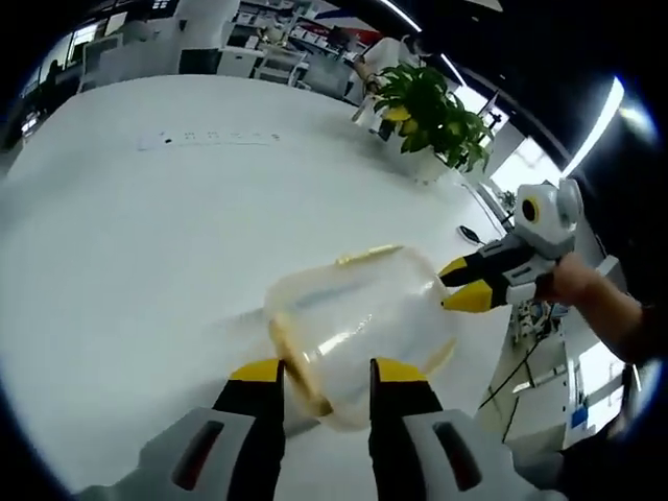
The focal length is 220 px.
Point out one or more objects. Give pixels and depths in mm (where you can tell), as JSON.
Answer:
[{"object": "clear plastic container", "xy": [360, 313]}, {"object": "white table", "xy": [136, 240]}, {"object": "yellow latch", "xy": [297, 364], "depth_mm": 100}, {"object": "potted green plant", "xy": [428, 104], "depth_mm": 407}]

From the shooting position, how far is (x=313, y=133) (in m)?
0.473

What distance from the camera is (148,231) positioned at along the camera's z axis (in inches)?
6.55

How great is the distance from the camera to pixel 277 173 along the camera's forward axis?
310 mm

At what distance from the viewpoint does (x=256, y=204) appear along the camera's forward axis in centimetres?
25.5

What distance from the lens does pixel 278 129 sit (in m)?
0.403

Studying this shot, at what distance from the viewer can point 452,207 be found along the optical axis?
2.198 feet

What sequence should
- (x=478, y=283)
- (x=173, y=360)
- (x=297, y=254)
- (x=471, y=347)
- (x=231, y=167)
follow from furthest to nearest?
(x=471, y=347), (x=231, y=167), (x=297, y=254), (x=478, y=283), (x=173, y=360)

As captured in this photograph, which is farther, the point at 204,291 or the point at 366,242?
the point at 366,242

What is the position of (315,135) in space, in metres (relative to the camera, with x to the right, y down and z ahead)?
(-0.036, -0.295, 0.471)

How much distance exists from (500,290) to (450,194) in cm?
75.2

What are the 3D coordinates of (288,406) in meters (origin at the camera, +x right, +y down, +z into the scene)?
(-0.034, 0.119, 0.147)

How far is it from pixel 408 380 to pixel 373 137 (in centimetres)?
79.8

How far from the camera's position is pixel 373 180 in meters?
0.455

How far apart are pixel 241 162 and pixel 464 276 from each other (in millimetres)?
333

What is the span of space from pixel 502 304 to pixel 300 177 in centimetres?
31.8

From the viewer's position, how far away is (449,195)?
2.435 feet

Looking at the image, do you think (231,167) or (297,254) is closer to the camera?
(297,254)
